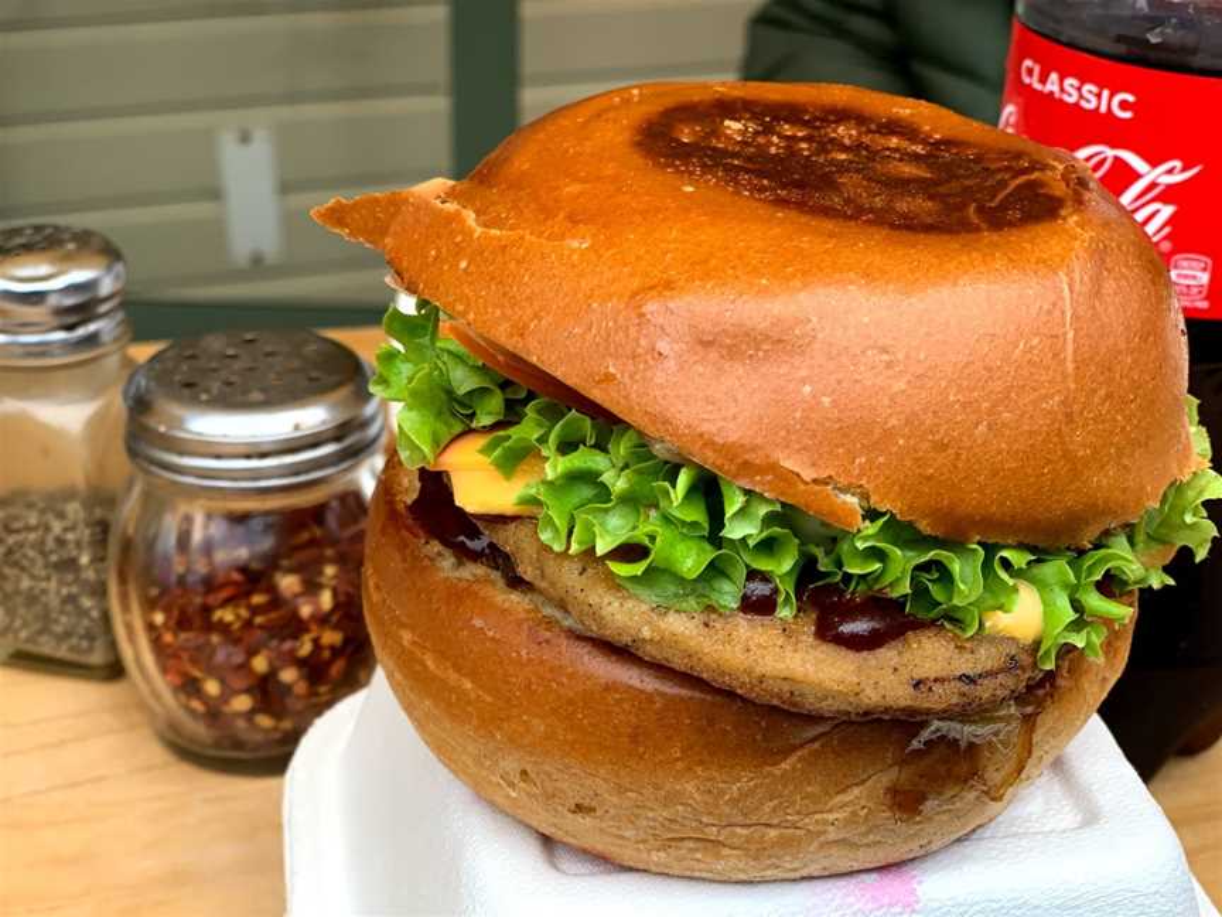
Question: I need to know which is larger in reality, the fried chicken patty at [768, 646] or the golden brown bun at [823, 303].
Answer: the golden brown bun

Question: Range to the golden brown bun at [823, 303]? Report lengths in cm.
Answer: about 36 cm

